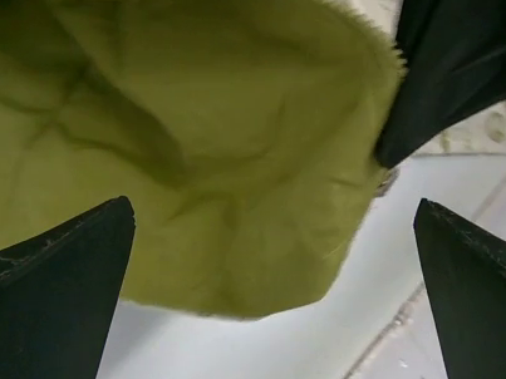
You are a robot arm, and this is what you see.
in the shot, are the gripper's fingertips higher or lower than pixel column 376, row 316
higher
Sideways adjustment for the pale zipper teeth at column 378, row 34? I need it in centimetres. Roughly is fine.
right by 4 cm
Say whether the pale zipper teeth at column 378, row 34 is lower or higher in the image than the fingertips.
higher
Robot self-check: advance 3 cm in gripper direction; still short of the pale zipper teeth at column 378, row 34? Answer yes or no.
yes
